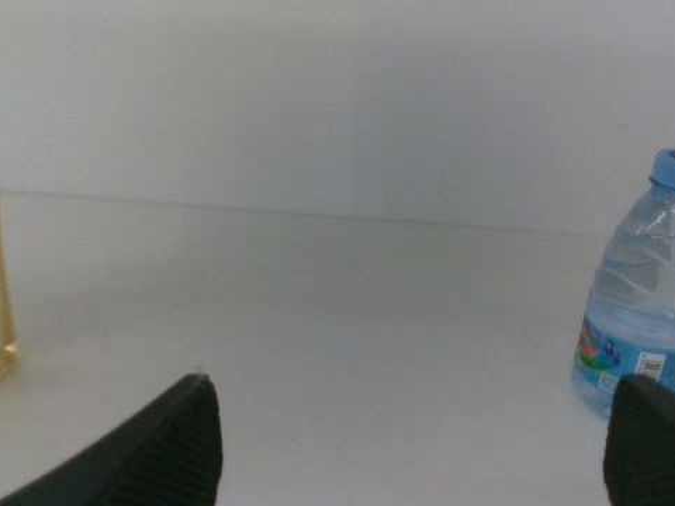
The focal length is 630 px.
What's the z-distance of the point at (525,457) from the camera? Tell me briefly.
36.1 cm.
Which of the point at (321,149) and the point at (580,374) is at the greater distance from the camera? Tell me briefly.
The point at (321,149) is farther.
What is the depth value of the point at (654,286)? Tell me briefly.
Roughly 34.4 cm from the viewpoint.
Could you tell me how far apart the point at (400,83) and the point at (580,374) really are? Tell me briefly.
It comes to 31.6 cm.
